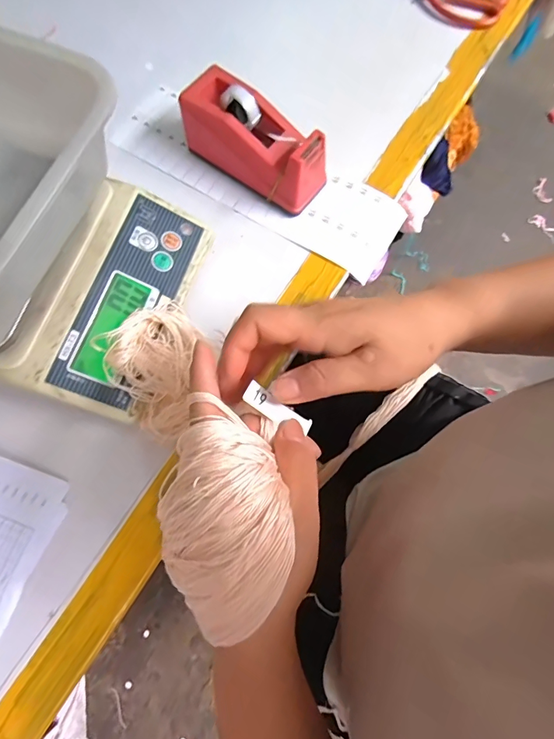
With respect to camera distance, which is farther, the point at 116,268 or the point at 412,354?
the point at 116,268

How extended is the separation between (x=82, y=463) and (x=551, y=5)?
3.094 feet

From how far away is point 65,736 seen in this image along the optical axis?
0.82m

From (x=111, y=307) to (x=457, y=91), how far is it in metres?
0.48

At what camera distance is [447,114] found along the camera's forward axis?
482 mm

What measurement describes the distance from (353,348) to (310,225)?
0.794ft

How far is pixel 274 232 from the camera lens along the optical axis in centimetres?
42.8

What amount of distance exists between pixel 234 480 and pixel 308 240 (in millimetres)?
297

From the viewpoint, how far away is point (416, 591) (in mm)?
221

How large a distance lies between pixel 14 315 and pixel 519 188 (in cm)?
147.0

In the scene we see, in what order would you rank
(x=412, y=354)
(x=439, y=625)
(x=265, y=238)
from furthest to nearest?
(x=265, y=238)
(x=412, y=354)
(x=439, y=625)

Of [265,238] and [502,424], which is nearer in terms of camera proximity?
[502,424]

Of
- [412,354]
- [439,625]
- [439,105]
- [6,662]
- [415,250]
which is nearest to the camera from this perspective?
[439,625]

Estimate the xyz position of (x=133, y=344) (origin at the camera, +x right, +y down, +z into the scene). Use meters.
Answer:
(-0.118, -0.020, 0.336)

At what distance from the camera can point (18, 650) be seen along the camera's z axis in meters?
0.31

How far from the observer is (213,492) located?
0.20m

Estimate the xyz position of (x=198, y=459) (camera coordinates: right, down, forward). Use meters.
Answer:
(-0.040, 0.046, 0.207)

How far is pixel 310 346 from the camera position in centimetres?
24.0

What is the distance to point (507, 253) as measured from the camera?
4.011 ft

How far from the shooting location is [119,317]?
0.36 meters

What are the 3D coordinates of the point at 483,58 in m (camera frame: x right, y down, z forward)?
(0.264, -0.398, 0.519)

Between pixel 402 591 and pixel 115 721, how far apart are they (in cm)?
94.8

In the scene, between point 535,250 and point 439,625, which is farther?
point 535,250
